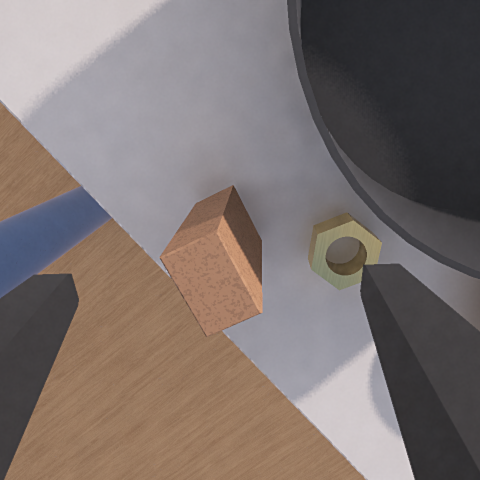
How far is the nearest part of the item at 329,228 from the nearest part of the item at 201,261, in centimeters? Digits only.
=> 3.1
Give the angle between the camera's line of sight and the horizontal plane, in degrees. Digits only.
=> 73
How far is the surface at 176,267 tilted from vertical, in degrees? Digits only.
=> 90
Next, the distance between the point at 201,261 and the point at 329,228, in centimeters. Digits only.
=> 10.6
